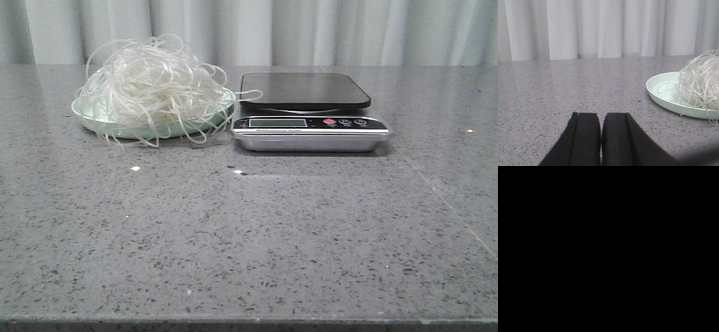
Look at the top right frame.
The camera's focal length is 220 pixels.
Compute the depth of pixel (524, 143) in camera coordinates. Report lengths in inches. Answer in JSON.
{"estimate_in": 11.5}

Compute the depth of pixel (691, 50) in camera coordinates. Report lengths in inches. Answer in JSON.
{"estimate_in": 29.4}

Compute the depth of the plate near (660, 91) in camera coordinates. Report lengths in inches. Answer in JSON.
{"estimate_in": 17.1}

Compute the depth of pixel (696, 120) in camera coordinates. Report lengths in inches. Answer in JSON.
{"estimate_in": 13.2}

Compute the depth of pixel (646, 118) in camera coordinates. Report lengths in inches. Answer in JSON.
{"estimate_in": 13.6}

